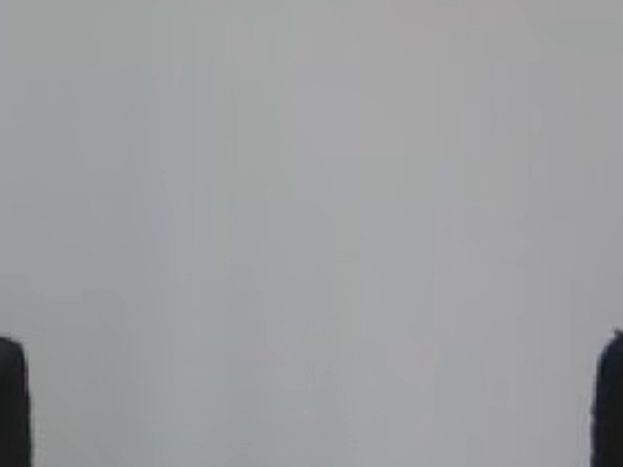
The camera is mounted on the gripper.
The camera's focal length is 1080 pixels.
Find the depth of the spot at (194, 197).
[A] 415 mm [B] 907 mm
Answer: A
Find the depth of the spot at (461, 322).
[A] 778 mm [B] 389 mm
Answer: B
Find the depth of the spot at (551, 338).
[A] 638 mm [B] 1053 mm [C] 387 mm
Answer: C
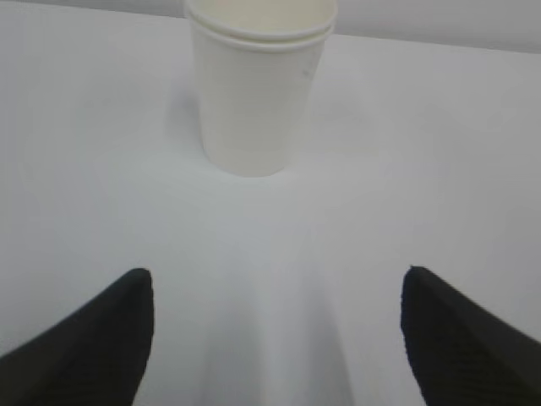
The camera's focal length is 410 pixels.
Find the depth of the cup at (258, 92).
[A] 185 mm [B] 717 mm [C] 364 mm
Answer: A
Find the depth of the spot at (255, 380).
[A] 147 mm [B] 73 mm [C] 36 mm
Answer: A
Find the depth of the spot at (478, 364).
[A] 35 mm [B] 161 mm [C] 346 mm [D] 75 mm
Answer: D
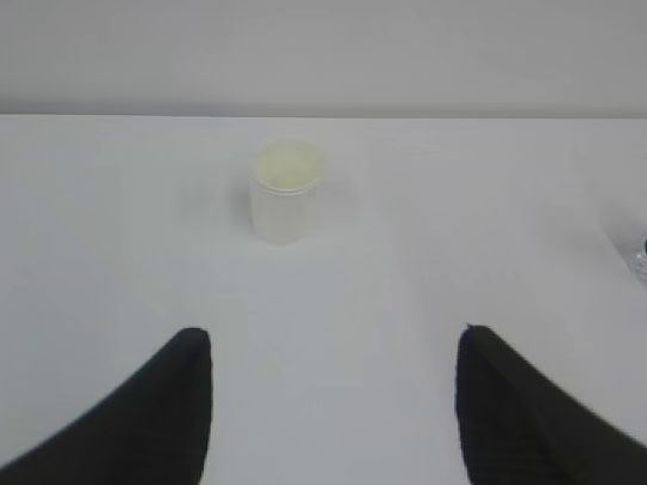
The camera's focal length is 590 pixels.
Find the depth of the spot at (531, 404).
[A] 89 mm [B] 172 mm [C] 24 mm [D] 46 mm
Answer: A
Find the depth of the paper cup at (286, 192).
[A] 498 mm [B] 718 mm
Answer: A
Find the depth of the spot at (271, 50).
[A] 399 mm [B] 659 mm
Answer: B
